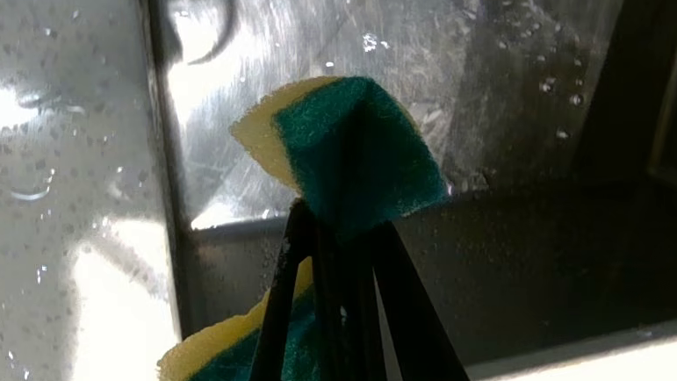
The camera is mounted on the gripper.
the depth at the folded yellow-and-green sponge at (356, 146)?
0.122 m
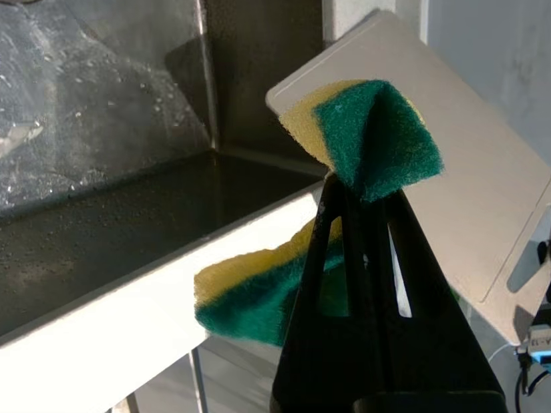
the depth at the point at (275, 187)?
0.543 m
